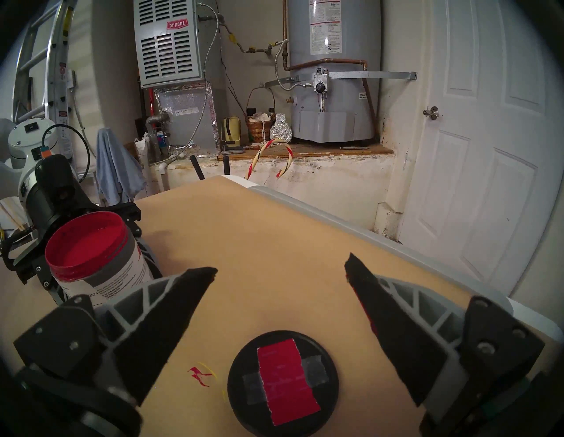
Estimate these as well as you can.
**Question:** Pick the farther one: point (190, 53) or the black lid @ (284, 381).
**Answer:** Point (190, 53).

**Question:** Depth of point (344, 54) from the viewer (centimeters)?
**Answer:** 114.5 cm.

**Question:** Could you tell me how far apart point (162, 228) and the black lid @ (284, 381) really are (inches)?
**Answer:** 10.3 in.

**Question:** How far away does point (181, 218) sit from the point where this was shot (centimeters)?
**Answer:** 32.0 cm.

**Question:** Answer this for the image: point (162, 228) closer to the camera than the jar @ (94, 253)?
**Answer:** No.

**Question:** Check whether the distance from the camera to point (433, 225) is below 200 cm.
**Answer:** Yes.

